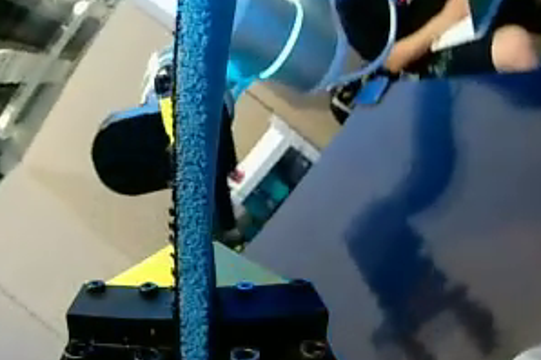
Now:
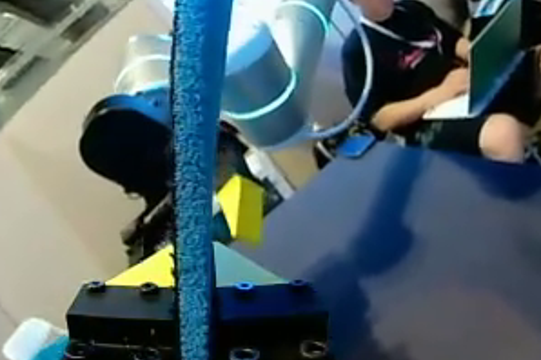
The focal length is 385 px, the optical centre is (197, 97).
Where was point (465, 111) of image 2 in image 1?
[471, 34]
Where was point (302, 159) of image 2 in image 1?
[321, 119]
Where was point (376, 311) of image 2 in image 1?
[431, 247]
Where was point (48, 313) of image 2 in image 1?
hidden
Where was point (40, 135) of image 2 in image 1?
[61, 157]
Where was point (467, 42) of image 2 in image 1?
out of view
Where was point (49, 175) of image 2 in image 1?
[79, 195]
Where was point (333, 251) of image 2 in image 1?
[377, 195]
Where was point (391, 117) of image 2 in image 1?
[399, 55]
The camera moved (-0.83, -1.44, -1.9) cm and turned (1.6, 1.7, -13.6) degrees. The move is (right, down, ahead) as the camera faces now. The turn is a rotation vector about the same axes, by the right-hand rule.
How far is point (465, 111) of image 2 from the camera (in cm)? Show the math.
Same point in image 1: (471, 34)
Lens distortion: too large to triangulate
Estimated depth ≈ 93.2 cm
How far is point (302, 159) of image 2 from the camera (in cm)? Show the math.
Same point in image 1: (321, 119)
Lens distortion: small
Corrected for the turn = (321, 119) rotated by (-1.6, -1.7, 13.6) degrees = (299, 157)
Shift in x = 299 - 302 = -3 px, too small to triangulate
Estimated depth ≈ 216.9 cm
